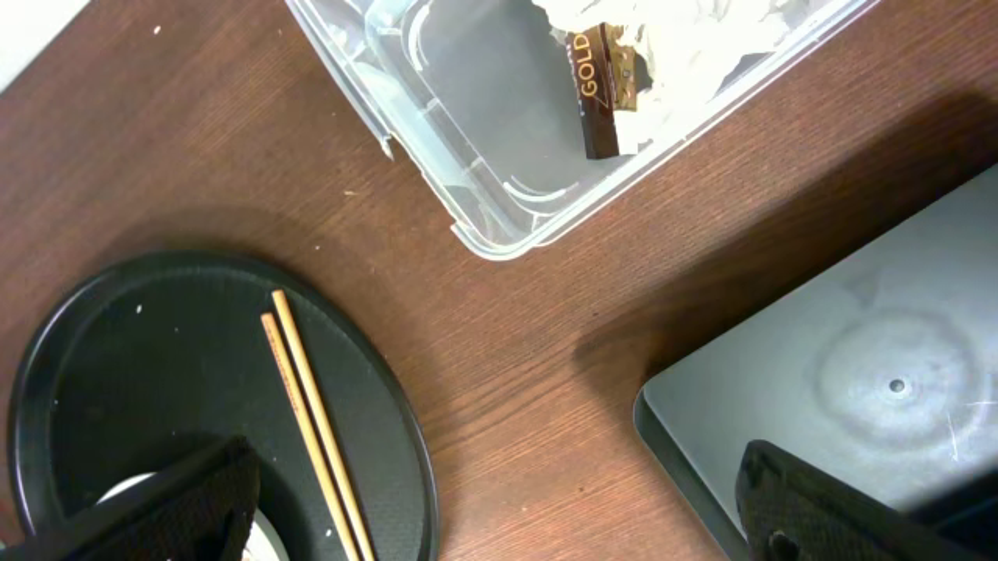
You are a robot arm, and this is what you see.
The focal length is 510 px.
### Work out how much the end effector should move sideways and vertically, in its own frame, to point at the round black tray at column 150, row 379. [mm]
left 270 millimeters, down 163 millimeters

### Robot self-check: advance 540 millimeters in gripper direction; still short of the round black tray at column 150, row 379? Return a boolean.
false

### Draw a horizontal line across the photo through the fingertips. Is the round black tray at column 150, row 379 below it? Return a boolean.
false

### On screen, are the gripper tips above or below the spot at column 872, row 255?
below

